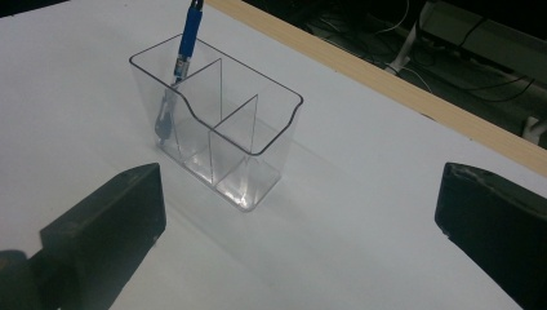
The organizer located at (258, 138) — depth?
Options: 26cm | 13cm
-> 26cm
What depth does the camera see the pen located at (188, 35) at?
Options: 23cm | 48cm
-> 23cm
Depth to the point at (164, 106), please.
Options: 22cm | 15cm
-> 22cm
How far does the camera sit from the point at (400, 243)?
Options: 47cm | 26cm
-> 26cm
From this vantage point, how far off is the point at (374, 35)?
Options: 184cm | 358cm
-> 184cm
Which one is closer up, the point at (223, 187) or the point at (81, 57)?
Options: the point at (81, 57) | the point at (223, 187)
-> the point at (223, 187)
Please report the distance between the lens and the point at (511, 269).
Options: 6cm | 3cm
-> 6cm
